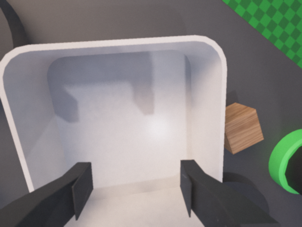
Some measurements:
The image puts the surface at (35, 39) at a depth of 7 in.
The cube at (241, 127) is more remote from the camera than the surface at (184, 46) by 1 in.
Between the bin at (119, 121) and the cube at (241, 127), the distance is 5 in.
